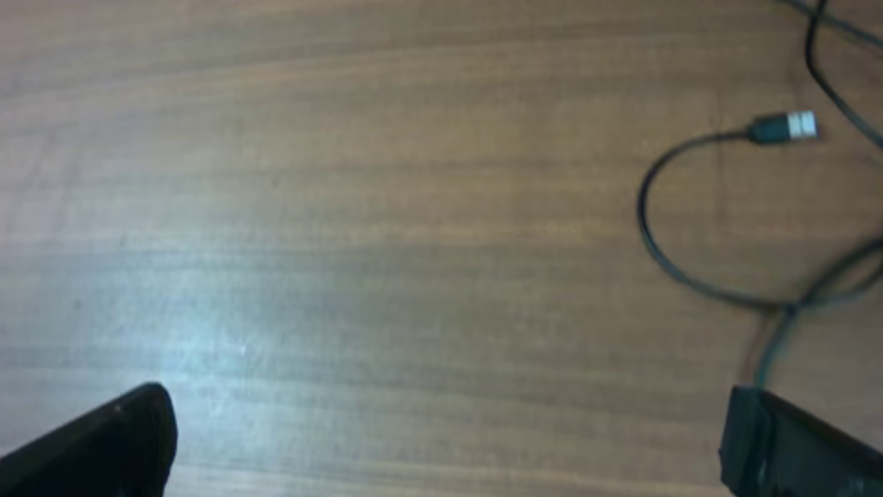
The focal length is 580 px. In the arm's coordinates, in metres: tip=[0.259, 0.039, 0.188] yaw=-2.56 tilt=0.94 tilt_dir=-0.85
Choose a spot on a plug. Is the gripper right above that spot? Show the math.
Plug: at (778, 129)
Spot straight below the gripper: (536, 483)
Offset right in the image ≈ 0.144 m
Offset up in the image ≈ 0.175 m
Image right, in the arm's axes = (cos(yaw), sin(yaw)) = (cos(-2.56), sin(-2.56)) = (-0.836, -0.549)
Image up, in the arm's axes = (-sin(yaw), cos(yaw)) = (0.549, -0.836)
Move = offset right × image right + offset up × image up = 0.144 × (-0.836, -0.549) + 0.175 × (0.549, -0.836) = (-0.024, -0.225) m
Target = tip + move = (0.259, 0.039) + (-0.024, -0.225) = (0.235, -0.186) m
Distance to move = √((-0.024)² + (-0.225)²) = 0.226 m
Lined up (within 0.02 m)? 0.226 ≥ 0.02, so no
